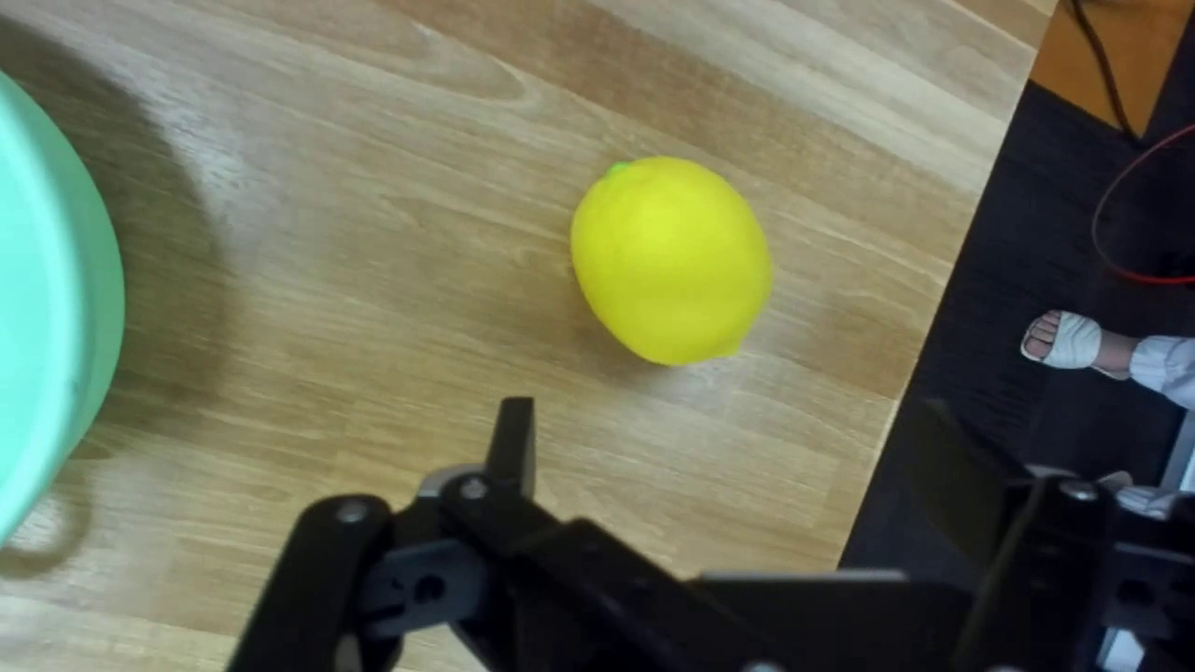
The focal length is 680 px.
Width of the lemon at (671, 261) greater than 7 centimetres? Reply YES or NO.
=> NO
